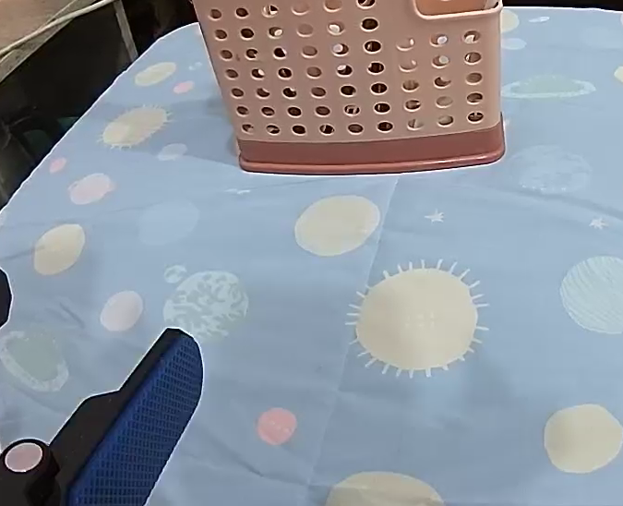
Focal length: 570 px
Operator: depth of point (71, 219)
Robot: 40.8 cm.
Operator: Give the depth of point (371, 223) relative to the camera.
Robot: 34.0 cm.
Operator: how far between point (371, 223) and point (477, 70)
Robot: 11.1 cm.
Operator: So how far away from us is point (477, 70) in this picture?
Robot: 31.3 cm.
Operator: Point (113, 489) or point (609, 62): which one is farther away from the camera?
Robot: Point (609, 62).
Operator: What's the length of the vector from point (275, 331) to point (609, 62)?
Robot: 34.6 cm.
